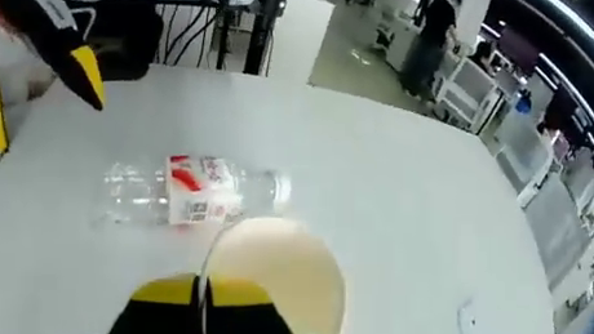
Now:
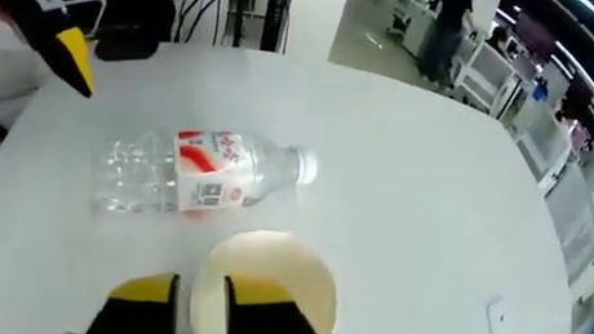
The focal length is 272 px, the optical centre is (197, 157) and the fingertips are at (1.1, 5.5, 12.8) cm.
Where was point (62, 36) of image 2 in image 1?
[76, 53]
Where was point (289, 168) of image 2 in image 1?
[266, 189]
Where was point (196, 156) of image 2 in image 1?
[186, 178]
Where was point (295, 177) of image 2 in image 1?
[272, 197]
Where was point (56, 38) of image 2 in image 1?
[70, 54]
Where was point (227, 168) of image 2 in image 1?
[212, 188]
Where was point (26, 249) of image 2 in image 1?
[32, 257]
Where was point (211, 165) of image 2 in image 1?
[198, 186]
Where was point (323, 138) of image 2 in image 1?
[306, 157]
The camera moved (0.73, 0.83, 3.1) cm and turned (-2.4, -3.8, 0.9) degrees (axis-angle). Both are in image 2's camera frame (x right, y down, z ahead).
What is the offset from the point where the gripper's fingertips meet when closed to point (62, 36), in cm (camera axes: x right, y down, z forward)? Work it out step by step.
In image 1: (76, 53)
Lens distortion: too large to triangulate
Estimated depth ≈ 14.7 cm
Right of the camera ≈ -8.7 cm
Down from the camera ≈ -7.8 cm
Offset = (right, down, depth) − fingertips = (-8.7, -7.8, 14.7) − (1.1, 5.5, 12.8) = (-9.8, -13.3, 1.9) cm
Would closing now pinch that exact spot? no
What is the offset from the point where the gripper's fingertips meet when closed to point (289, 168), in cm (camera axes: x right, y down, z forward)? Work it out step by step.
In image 1: (266, 189)
Lens distortion: small
Corrected for the turn = (266, 189) rotated by (2.4, 3.8, -0.9) degrees = (286, 177)
Parallax in y = 177 − 168 = 9 px, too small to triangulate
Estimated depth ≈ 20.3 cm
Right of the camera ≈ 7.2 cm
Down from the camera ≈ 0.9 cm
Offset = (right, down, depth) − fingertips = (7.2, 0.9, 20.3) − (1.1, 5.5, 12.8) = (6.1, -4.6, 7.5) cm
Would closing now pinch that exact spot? no
